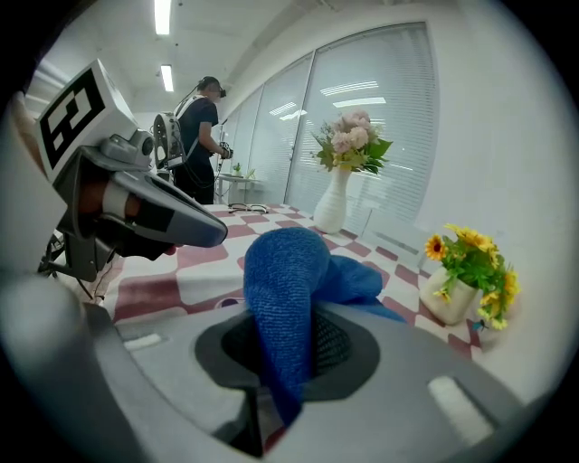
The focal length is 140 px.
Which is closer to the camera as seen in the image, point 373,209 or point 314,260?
point 314,260

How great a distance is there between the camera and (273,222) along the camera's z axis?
419 millimetres

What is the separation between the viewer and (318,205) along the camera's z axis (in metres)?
0.418

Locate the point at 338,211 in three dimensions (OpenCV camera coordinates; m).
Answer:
(0.140, -0.062, 0.377)

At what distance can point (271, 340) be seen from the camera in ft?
0.232

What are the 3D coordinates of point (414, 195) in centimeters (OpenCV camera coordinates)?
(62.2, -18.5, 52.9)

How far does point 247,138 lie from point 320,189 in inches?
66.48

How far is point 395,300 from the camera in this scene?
18.1 cm

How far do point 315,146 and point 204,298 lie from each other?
1184 millimetres

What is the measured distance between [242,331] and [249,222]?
13.36 inches

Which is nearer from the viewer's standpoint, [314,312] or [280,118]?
[314,312]

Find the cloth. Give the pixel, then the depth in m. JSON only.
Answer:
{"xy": [285, 272], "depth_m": 0.084}

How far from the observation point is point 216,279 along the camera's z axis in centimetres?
16.5

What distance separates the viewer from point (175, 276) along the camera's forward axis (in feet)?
0.483

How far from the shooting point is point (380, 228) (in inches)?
25.91

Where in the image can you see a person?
(204, 137)

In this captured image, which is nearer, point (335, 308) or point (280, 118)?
point (335, 308)

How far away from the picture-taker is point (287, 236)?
9.4 cm

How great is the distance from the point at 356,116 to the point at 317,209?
272 millimetres
